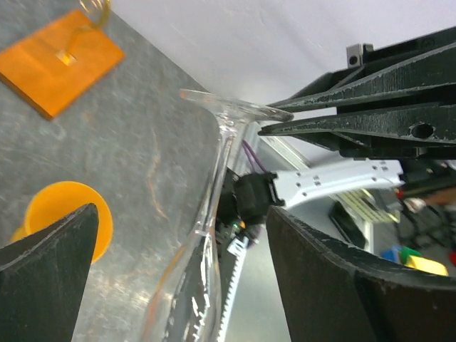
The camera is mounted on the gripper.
Operator: If you faced the camera, which of your ears, right or left, would be farther from the orange cup?
A: right
B: left
Robot: B: left
Operator: From the camera's view, which way would the orange cup have to be slid to move it toward the gripper, left or right?
A: right
B: left
Robot: A: right
